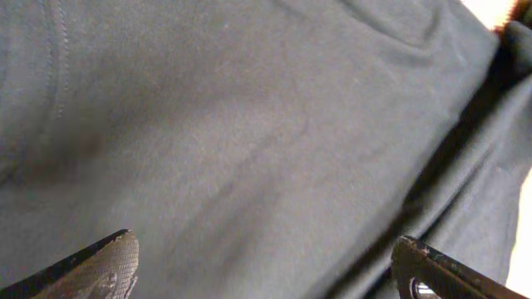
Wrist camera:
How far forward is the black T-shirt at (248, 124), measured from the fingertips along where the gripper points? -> ~8.9cm.
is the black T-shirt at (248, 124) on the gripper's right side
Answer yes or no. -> No.
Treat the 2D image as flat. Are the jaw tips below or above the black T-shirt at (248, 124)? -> Below.
